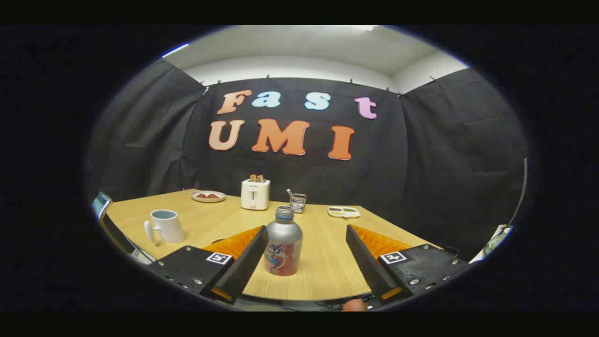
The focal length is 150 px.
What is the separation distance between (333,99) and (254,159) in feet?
2.532

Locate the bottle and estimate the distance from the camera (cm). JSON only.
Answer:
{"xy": [283, 243], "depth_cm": 22.7}

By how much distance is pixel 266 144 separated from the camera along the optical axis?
3.316 feet

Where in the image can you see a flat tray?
(344, 212)

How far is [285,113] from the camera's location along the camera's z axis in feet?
3.313

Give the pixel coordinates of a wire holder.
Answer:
(297, 202)

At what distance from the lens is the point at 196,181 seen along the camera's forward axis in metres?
1.031

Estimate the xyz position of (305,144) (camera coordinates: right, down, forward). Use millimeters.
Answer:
(13, -206, 994)

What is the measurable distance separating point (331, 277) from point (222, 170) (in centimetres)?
107.3

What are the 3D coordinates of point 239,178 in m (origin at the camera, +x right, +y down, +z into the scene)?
(-0.461, 0.056, 1.017)

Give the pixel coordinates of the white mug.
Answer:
[166, 226]

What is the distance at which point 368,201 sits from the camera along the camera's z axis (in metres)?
0.952

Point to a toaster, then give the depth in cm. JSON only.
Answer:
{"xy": [255, 194], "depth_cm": 73.8}

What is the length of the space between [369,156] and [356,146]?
120 mm

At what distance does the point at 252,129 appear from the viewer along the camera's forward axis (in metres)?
1.020

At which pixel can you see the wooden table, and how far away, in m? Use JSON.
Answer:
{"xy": [323, 262], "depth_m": 0.311}

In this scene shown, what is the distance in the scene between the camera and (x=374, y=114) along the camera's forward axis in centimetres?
97.6

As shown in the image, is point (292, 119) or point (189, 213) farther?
point (292, 119)

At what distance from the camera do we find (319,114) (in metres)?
0.995

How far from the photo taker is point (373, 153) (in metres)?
0.962

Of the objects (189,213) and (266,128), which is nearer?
(189,213)

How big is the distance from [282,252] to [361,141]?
0.952 m
